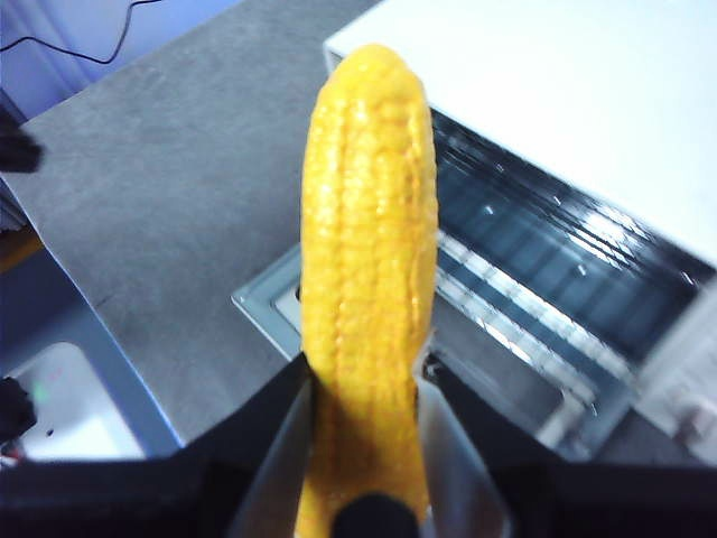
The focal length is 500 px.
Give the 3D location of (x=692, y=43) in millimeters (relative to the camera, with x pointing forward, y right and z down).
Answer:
(324, 209, -144)

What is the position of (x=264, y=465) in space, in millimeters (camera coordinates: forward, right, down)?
(82, -17, 32)

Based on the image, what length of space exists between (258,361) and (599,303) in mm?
302

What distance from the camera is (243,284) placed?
0.503 m

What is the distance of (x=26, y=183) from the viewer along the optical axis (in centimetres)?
61.0

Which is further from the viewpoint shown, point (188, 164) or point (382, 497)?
point (188, 164)

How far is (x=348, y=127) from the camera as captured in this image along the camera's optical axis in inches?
4.24

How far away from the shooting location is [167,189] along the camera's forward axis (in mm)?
584

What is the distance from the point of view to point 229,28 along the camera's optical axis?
2.477 ft

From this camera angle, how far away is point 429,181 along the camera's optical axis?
0.373ft

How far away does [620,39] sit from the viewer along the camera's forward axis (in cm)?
33.3

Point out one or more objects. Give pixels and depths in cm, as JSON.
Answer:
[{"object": "corn", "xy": [368, 280], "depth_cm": 11.1}]

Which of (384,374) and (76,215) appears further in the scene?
(76,215)

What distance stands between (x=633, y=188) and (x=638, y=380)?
6.24 inches

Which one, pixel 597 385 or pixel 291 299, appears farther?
pixel 291 299

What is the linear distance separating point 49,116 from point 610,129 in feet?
2.279

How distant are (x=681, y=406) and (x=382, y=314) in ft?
0.999

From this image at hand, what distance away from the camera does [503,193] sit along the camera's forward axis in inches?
19.86
